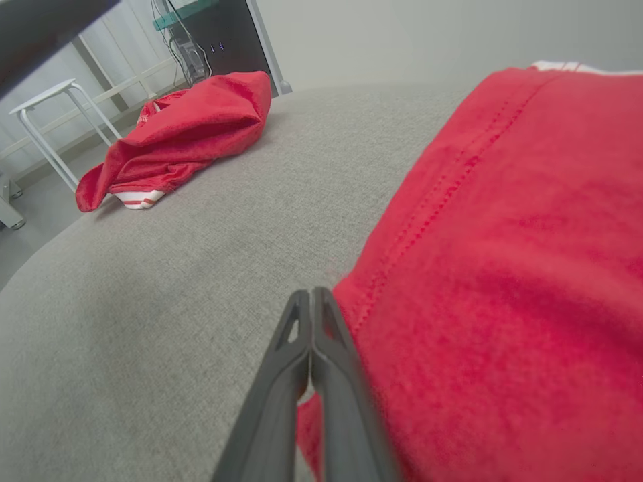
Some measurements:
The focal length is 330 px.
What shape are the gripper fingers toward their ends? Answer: long and tapered
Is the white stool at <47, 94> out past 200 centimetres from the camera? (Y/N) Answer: N
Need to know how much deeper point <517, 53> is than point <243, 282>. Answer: 38.3 centimetres
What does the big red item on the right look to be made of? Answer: soft fabric
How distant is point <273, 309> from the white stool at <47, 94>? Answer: 152.3 centimetres
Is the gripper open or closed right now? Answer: closed
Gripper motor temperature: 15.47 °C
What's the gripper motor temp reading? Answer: The gripper motor is at 15.47 °C.
